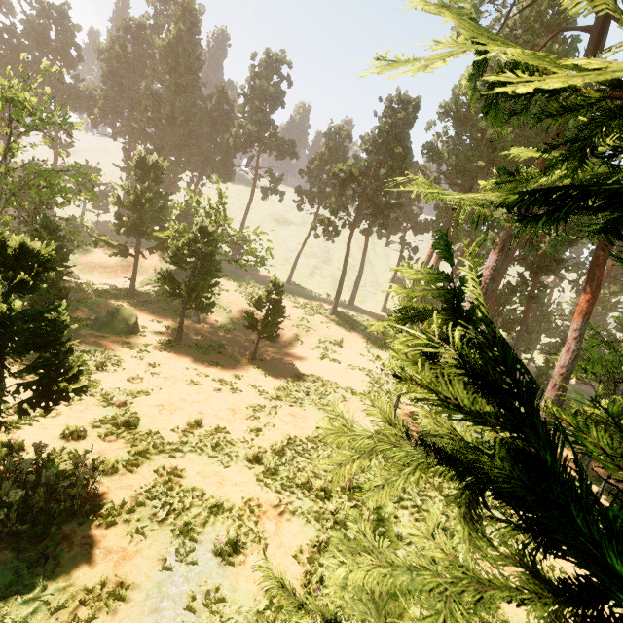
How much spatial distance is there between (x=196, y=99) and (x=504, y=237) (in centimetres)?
4449

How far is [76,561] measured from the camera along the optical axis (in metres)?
6.40

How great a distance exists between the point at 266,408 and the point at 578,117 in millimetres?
15547

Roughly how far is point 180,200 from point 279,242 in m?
28.3

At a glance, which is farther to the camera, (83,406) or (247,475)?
(83,406)

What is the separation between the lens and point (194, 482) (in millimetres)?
9328

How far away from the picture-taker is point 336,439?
191cm

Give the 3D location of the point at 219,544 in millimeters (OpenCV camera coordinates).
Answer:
(-2178, 5520, 7375)

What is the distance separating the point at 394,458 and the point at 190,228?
45398 mm

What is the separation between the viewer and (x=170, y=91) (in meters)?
43.5

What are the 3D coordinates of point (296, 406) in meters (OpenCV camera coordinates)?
(-0.81, 5.08, 16.67)

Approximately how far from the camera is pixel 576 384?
47.3 metres

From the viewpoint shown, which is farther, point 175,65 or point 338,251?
point 338,251

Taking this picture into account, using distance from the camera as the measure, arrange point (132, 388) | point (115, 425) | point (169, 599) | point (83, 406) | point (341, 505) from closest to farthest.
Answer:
point (169, 599)
point (341, 505)
point (115, 425)
point (83, 406)
point (132, 388)

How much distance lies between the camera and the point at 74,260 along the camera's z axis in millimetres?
35344

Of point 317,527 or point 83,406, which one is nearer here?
point 317,527

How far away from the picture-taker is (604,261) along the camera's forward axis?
46.8 ft

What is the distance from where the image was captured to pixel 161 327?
24.0m

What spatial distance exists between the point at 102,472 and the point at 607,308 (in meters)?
66.2

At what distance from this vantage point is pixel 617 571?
4.15ft

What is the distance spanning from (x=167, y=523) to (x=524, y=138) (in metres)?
41.4

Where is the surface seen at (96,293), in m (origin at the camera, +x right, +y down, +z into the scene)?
(-19.27, -1.62, 27.97)

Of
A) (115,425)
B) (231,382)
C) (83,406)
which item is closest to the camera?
(115,425)
